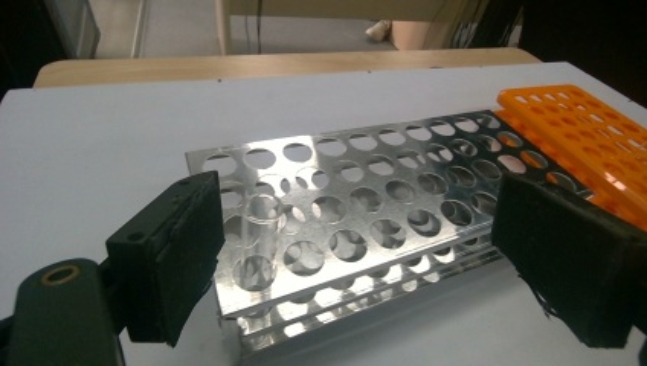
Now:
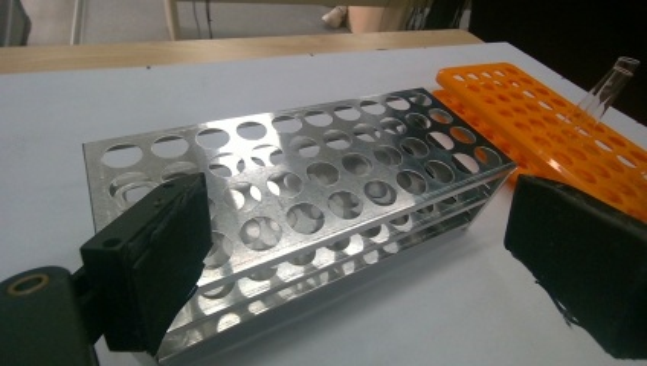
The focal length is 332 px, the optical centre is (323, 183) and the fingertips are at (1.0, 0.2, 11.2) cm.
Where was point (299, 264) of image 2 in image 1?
[340, 289]
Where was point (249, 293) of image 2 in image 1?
[287, 316]
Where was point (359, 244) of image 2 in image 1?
[398, 273]
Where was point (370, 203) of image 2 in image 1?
[412, 233]
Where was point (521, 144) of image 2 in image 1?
[589, 169]
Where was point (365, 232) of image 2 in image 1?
[406, 262]
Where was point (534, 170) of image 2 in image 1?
[603, 196]
